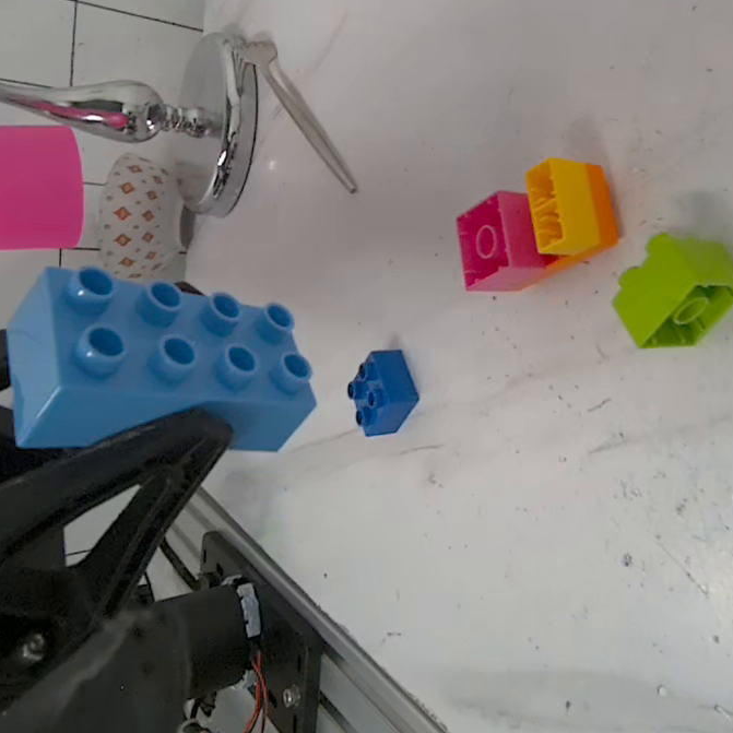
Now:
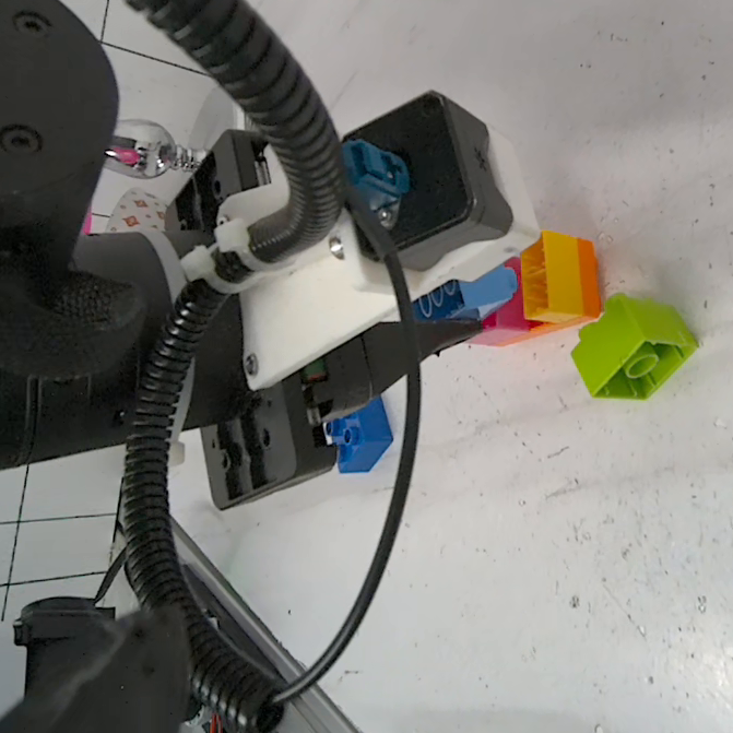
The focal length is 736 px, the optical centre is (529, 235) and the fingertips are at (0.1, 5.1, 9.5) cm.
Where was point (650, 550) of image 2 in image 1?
[708, 505]
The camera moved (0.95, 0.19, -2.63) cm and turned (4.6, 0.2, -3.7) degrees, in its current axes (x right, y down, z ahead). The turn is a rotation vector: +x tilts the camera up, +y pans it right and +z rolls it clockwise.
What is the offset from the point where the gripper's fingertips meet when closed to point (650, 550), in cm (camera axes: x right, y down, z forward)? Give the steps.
Match in image 1: (708, 505)
Lens distortion: small
With the camera's turn undone = (708, 505) rotated by (-4.6, -0.2, 3.7) degrees = (691, 585)
Disparity in x = 691 - 650 = 41 px
Pixels from centre = 691 - 529 = 162 px
Depth = (focal length * move right - pixels from centre * move ahead) / disparity = (736 * 0.95 - 162 * (-2.63)) / 41 = (699.2 - (-426.06)) / 41 = 1125.26 / 41 = 27.4 cm
Right of the camera: about 4.5 cm
Down from the camera: about 10.9 cm
Offset = (right, down, depth) - fingertips = (4.5, 10.9, 27.4) - (0.1, 5.1, 9.5) = (4.4, 5.8, 17.9) cm
Would the fingertips close on that exact spot? no
